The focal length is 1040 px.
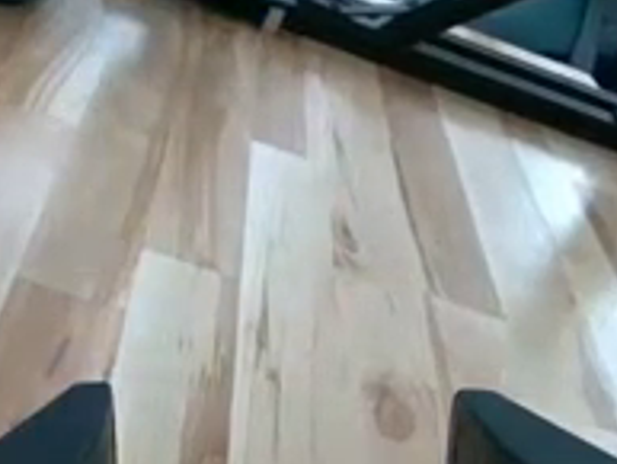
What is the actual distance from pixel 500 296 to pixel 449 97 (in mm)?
269

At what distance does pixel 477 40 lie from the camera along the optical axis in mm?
815

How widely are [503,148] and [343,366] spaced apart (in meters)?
0.334

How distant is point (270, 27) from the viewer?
2.416 feet

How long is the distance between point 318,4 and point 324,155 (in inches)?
7.69

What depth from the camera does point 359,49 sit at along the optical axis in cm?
76.2

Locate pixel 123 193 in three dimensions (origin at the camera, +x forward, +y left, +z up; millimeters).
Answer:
(464, 85, 17)

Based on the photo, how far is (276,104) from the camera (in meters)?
0.626

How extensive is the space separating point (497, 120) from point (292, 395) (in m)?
0.419

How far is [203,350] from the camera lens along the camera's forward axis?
0.390 metres

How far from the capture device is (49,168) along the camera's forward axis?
45.9 cm

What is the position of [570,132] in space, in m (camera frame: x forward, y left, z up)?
(0.794, -0.192, 0.073)

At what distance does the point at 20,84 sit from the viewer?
515mm

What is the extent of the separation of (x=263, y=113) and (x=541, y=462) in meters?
0.524

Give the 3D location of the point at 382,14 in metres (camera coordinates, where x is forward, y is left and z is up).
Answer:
(0.767, -0.051, 0.157)

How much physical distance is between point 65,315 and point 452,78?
46.4 centimetres

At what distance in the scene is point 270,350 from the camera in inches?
16.07

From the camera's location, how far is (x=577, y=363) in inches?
19.60
